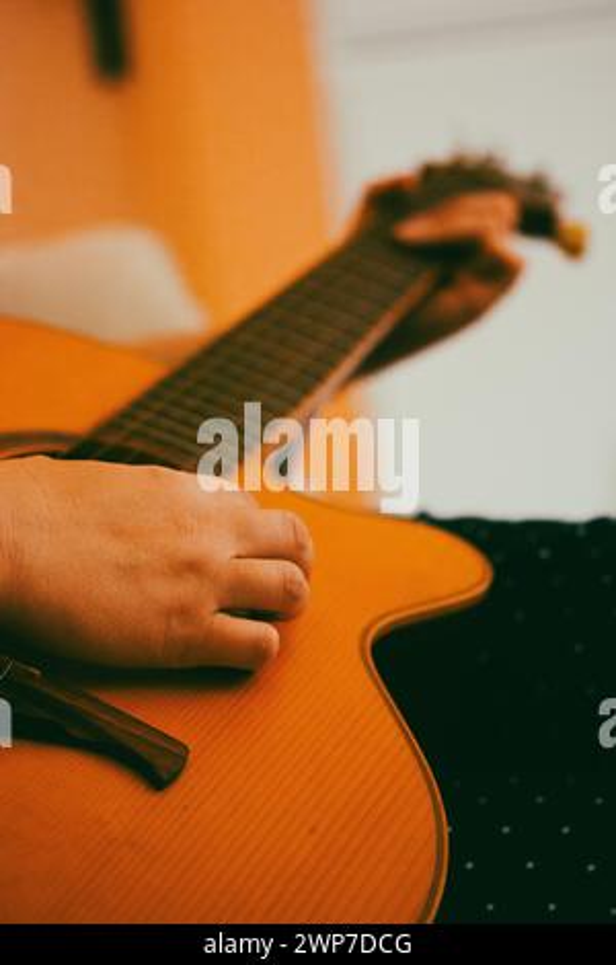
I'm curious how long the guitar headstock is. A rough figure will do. close to 188mm
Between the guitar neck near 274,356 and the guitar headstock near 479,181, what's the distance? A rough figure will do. About 358mm apart.
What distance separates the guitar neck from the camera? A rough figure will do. It's about 901mm away.
